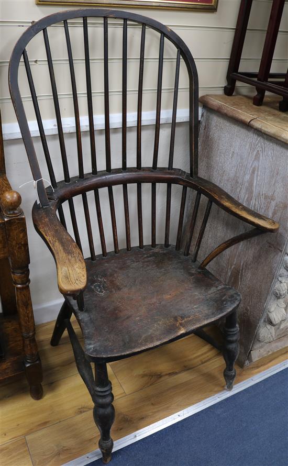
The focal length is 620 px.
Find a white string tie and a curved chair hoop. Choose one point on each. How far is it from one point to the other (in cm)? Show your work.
White string tie: at (35, 186), depth ≈ 160.2 cm
Curved chair hoop: at (102, 14), depth ≈ 165.0 cm
Gap in the image plane ≈ 49.1 cm
Depth gap = 165.0 - 160.2 = 4.8 cm
Distance = √(gap in the image plane² + depth gap²) = √(49.1² + 4.8²) = 49.3 cm
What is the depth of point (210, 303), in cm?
168.6
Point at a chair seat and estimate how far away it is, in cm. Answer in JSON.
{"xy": [147, 300], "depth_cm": 169.8}
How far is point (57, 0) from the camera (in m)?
1.655
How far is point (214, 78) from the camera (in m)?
2.003
